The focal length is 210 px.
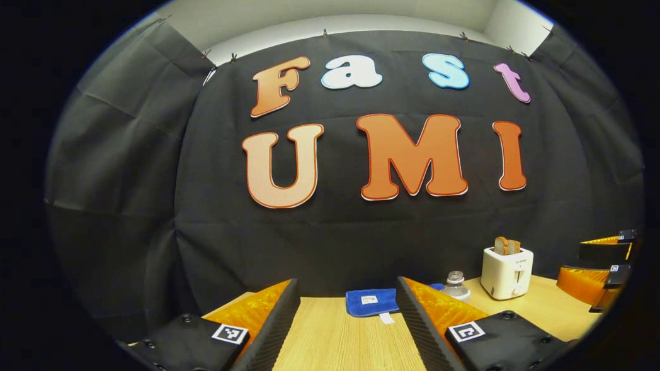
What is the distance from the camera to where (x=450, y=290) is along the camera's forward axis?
232 millimetres

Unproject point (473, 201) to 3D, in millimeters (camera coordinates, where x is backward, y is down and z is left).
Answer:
(-528, 53, -459)

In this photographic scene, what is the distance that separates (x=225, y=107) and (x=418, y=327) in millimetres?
957

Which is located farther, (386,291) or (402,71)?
(402,71)

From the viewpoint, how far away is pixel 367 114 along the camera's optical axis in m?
0.628

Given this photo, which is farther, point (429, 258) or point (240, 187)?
point (240, 187)

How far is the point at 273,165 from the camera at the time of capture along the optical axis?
0.666 metres

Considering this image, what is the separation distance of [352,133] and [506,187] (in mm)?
554

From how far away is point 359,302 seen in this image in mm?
506

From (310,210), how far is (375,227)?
210mm

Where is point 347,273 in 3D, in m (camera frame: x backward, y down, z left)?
(-0.590, 0.320, -0.052)

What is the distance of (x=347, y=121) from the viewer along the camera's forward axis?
0.637 metres

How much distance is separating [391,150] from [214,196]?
25.63 inches

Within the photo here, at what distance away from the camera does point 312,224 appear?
61.8cm

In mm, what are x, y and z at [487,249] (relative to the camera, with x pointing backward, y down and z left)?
(-468, 226, -500)

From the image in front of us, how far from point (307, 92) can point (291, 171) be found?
1.142 feet

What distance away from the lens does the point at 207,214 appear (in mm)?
655

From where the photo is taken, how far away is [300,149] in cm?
64.5

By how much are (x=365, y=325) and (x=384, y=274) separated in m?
0.211

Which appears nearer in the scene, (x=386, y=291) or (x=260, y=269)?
(x=386, y=291)

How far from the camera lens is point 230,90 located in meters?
0.751
